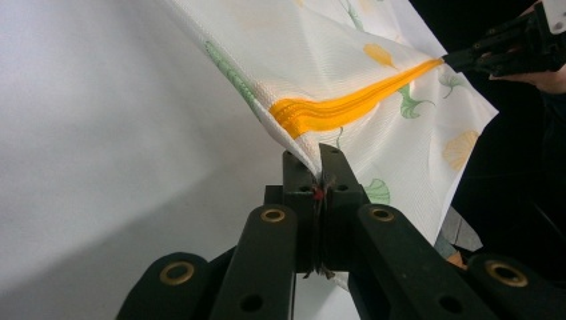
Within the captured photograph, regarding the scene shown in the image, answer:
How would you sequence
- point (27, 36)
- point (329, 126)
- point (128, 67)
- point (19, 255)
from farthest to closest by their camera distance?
point (329, 126) → point (128, 67) → point (27, 36) → point (19, 255)

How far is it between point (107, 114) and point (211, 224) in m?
0.061

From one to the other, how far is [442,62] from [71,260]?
458 mm

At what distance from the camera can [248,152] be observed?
0.150m

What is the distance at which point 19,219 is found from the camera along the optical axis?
84mm

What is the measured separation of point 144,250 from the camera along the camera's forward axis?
10.1 centimetres

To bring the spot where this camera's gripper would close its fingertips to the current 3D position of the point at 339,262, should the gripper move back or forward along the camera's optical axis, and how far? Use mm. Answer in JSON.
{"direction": "back", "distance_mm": 29}

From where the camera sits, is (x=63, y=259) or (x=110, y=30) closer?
(x=63, y=259)

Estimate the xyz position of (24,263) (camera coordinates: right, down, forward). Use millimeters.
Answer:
(-73, 29, 81)

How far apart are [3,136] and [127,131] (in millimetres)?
37

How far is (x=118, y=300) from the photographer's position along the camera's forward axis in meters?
0.092

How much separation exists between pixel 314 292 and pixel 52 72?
141 mm

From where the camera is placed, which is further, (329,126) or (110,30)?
(329,126)

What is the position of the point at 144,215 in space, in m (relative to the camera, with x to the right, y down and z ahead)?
(-0.051, 0.020, 0.106)

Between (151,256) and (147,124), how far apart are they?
5.5cm

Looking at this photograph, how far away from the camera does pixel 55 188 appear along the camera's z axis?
0.095 meters

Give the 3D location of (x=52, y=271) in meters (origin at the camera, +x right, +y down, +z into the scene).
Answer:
(-0.067, 0.033, 0.084)

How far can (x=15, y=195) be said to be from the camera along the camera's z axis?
8.6 centimetres

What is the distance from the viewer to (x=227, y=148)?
14.5 cm

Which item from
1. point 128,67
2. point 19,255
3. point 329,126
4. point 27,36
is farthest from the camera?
point 329,126

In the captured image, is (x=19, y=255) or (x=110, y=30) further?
(x=110, y=30)

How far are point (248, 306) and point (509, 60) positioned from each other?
1.381 feet

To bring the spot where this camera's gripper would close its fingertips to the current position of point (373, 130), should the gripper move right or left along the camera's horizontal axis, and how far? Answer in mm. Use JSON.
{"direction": "right", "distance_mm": 63}

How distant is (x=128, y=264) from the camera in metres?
0.096

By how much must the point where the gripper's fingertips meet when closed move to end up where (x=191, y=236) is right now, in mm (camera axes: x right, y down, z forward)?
(-45, 28, 1)

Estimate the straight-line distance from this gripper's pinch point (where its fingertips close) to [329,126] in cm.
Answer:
9.0

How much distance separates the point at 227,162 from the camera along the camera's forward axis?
0.138 m
